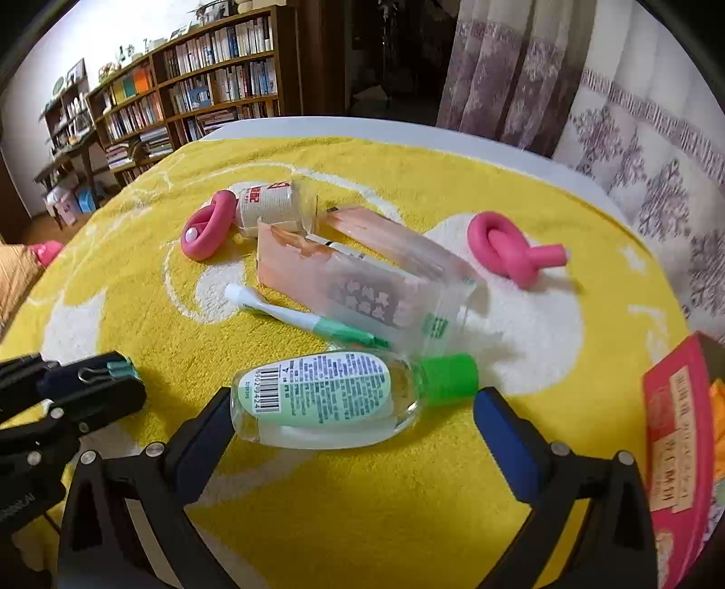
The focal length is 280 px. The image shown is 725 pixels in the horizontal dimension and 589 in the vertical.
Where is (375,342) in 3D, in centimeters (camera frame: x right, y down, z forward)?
(0.8, 1.4, 12.2)

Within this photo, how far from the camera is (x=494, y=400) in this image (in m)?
0.094

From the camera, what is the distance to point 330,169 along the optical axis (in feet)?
0.856

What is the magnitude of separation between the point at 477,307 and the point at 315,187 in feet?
0.574

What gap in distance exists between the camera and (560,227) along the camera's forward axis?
0.216 metres

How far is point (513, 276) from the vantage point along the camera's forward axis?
0.158 meters

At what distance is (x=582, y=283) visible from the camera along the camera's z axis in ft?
0.556

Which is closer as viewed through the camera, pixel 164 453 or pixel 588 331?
pixel 164 453

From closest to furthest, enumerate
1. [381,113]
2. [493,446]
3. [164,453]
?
[164,453]
[493,446]
[381,113]

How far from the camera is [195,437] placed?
0.235 ft

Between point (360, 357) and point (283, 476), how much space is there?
0.200ft

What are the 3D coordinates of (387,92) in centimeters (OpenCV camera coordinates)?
(34.4, -246.8, 244.5)

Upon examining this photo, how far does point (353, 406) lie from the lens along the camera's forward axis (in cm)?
9.8

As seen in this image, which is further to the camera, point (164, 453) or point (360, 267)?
point (360, 267)

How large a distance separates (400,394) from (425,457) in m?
0.032

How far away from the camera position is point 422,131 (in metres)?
0.374

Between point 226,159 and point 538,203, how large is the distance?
380 millimetres
